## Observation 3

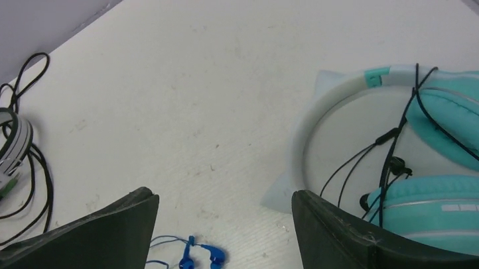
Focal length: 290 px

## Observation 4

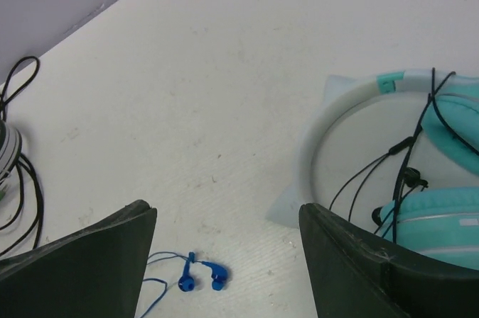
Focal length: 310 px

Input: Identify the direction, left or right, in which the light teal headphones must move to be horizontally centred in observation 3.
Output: Left
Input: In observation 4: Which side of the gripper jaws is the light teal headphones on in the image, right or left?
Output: Right
